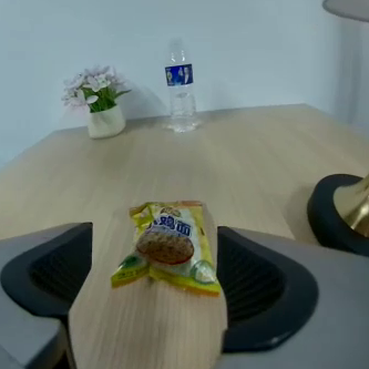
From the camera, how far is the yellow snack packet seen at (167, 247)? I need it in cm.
13.3 centimeters.
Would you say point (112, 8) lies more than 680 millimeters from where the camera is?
No.
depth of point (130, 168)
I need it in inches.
11.2 inches.
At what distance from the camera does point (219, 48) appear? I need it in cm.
39.1 centimeters.
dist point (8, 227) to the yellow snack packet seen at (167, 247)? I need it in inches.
9.7 inches.
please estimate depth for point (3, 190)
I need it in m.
0.238 meters.
